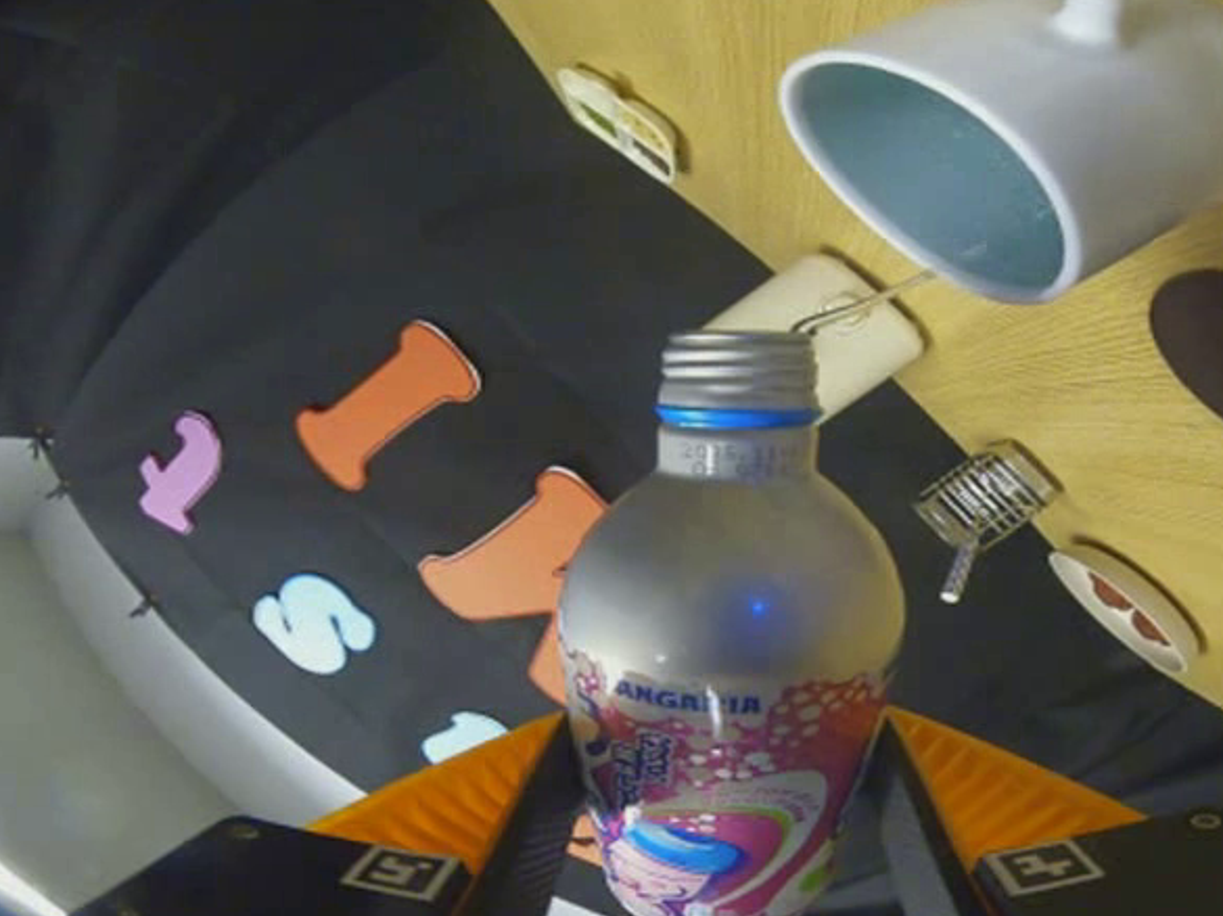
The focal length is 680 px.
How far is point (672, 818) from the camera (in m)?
0.11
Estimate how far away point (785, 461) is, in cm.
10.8
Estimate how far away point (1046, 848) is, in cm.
7.0
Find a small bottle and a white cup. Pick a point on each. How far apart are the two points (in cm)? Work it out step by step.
Small bottle: pixel (736, 609), depth ≈ 9.9 cm
White cup: pixel (1052, 113), depth ≈ 6.8 cm
Difference in the image plane ≈ 8.7 cm
Depth difference = 9.9 - 6.8 = 3.1 cm
Straight-line distance = √(difference in the image plane² + depth difference²) = √(8.7² + 3.1²) = 9.2 cm
